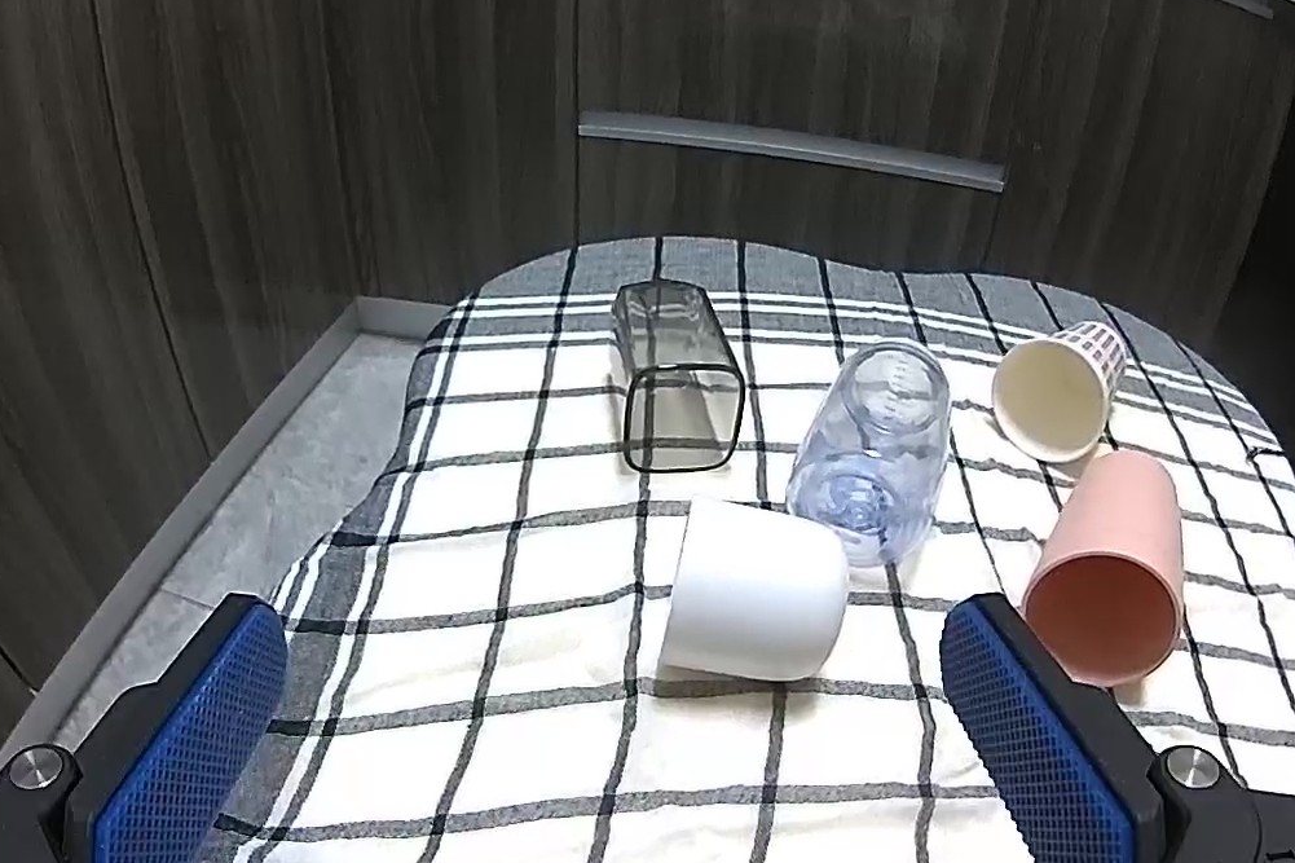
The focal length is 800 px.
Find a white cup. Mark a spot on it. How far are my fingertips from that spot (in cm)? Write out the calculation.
Where the fingertips would meet: pixel (612, 581), depth: about 13.1 cm
White cup: pixel (762, 580), depth: about 27.7 cm
Ahead = object depth - fingertip depth = 27.7 - 13.1 = 14.6 cm
Right of the fingertips: about 5.4 cm
Down from the fingertips: about 3.9 cm
Distance = sqrt(ahead^2 + right^2 + down^2) = sqrt(14.6^2 + 5.4^2 + 3.9^2) = 16.0 cm
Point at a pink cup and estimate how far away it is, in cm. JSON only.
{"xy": [1108, 585], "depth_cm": 30.5}
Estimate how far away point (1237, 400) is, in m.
0.468
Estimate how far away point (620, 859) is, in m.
0.241
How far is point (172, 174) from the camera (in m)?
0.802
